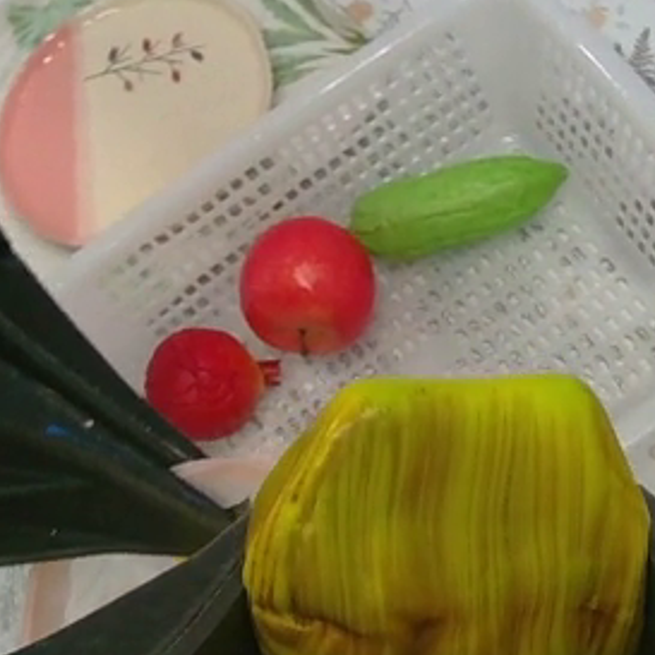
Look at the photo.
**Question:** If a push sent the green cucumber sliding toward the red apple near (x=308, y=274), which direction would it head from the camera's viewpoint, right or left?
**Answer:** Left.

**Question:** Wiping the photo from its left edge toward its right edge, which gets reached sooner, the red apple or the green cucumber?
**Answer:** The red apple.

